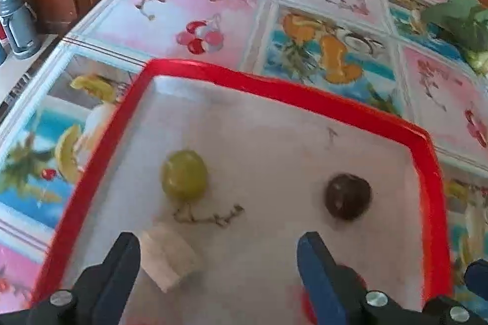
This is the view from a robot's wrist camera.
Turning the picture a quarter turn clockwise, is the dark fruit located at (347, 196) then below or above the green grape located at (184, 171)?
Below
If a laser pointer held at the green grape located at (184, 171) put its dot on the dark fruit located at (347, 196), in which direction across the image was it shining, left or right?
Right
